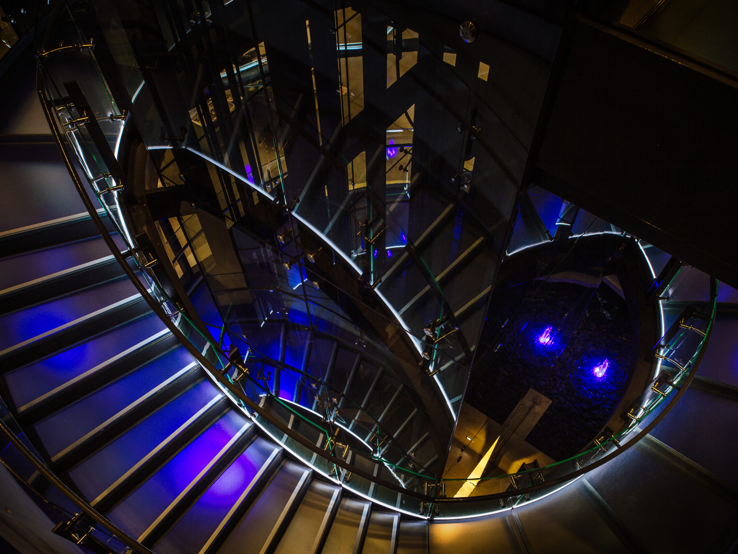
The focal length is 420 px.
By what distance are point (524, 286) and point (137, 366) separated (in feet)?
12.5

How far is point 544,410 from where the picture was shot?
5941 millimetres

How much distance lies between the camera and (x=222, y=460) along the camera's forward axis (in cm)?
320

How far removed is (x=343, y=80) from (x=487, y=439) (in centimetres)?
554

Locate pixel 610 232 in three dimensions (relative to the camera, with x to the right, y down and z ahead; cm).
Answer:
(251, -47, 434)

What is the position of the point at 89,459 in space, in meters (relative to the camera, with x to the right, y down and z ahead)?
(-1.73, 1.13, 2.56)

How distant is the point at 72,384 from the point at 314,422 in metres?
1.69

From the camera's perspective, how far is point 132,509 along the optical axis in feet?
8.63

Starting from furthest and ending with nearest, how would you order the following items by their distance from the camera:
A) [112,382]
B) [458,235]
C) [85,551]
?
1. [458,235]
2. [112,382]
3. [85,551]

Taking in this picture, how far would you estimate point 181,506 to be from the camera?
111 inches

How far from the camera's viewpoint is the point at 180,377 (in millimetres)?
3162

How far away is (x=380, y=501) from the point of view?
3.72 metres

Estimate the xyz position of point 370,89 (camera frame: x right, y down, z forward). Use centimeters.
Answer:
(1, -130, 287)

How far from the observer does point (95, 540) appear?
220cm

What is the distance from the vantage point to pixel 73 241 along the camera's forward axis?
3.11 meters

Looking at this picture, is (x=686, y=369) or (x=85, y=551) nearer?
(x=85, y=551)

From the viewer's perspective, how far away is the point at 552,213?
3866mm

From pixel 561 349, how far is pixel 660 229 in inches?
179

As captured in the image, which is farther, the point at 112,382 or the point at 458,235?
the point at 458,235

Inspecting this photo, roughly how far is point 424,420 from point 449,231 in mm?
2003

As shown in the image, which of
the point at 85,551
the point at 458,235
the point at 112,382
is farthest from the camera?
the point at 458,235

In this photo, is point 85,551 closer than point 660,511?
Yes

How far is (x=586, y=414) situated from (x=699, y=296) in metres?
2.57
